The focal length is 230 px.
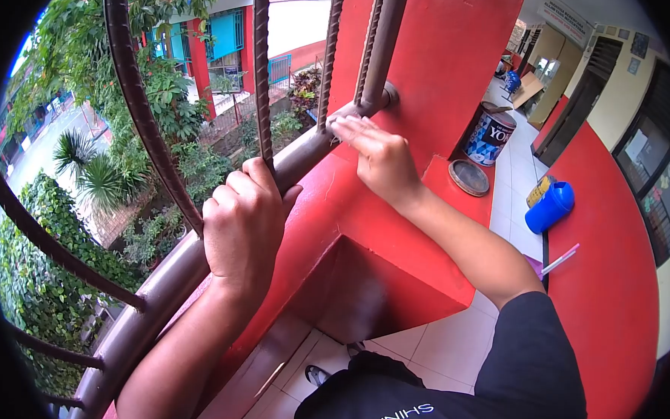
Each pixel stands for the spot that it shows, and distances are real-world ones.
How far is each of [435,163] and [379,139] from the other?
24.1 cm

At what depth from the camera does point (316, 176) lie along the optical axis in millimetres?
387

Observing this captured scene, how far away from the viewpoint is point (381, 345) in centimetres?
130.5

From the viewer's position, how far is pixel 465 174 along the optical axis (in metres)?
0.437

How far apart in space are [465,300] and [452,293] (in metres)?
0.026

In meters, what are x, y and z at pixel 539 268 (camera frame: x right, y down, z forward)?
(2.152, 0.645, 1.683)

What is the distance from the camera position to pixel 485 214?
38.0 cm

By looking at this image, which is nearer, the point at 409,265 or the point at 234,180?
the point at 234,180

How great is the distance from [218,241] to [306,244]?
145mm

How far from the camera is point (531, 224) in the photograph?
6.321 feet

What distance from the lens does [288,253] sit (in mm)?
301

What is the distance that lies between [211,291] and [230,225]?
66mm

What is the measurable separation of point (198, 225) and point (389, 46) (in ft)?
1.169

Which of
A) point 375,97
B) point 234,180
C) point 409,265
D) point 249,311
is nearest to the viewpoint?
point 249,311

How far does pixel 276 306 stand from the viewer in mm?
260

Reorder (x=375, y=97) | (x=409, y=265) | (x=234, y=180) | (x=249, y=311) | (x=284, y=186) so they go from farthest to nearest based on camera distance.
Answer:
1. (x=375, y=97)
2. (x=409, y=265)
3. (x=284, y=186)
4. (x=234, y=180)
5. (x=249, y=311)

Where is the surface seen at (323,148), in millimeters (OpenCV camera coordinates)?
(-15, -80, 299)

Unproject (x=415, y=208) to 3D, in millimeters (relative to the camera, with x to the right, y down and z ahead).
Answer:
(105, -1, 295)

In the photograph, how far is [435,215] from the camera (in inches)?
11.16

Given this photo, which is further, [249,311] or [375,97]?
[375,97]

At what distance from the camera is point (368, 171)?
0.971ft

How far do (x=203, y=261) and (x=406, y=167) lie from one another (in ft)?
0.837
